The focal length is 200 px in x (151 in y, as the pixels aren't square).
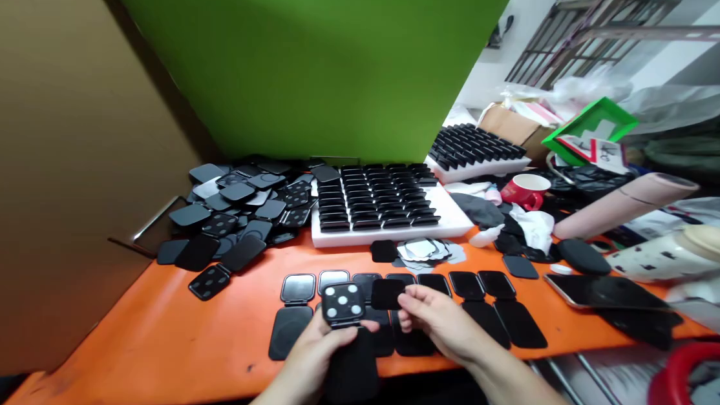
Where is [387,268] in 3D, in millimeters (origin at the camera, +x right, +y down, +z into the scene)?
(54, 175, 418)

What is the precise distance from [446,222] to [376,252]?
18.1 cm

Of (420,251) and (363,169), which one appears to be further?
(363,169)

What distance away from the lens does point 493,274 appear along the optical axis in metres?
0.430

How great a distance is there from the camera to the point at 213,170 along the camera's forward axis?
0.476 meters

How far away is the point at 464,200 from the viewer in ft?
1.802

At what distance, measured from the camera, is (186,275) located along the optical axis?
373 millimetres

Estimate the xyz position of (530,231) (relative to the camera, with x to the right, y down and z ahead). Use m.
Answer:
(0.406, 0.090, 0.497)

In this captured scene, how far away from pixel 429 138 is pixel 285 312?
24.38 inches

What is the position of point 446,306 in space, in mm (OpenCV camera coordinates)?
(110, 175, 269)

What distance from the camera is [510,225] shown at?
528 mm

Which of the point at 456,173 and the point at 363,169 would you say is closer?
the point at 363,169

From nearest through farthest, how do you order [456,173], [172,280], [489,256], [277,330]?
[277,330], [172,280], [489,256], [456,173]

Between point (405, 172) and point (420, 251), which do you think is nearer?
point (420, 251)

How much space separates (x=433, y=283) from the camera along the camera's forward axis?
40.1 centimetres

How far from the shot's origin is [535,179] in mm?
540

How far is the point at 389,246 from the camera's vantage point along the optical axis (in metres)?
0.444

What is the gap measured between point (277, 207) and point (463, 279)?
43.2 centimetres

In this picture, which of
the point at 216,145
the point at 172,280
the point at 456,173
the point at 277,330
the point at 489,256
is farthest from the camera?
the point at 456,173

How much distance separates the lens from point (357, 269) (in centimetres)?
41.1

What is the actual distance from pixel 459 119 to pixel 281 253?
0.935 m

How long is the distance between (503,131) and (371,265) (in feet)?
2.525

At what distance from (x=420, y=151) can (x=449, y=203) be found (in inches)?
9.19
